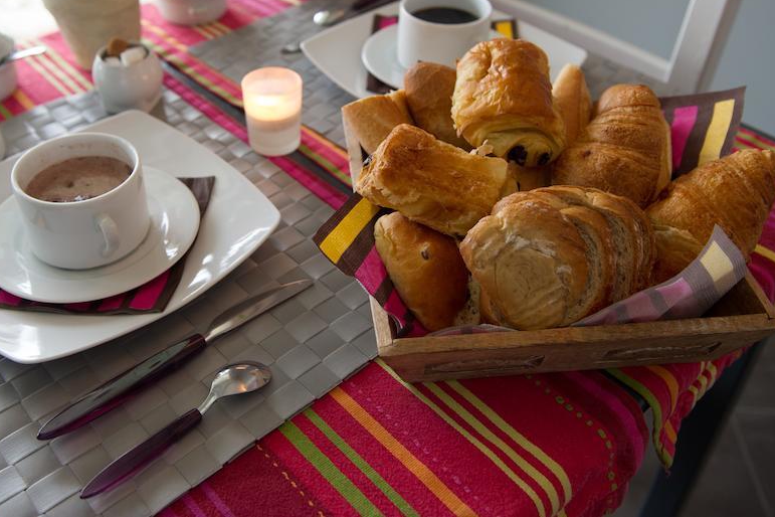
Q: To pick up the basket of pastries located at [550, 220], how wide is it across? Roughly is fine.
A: 25 cm
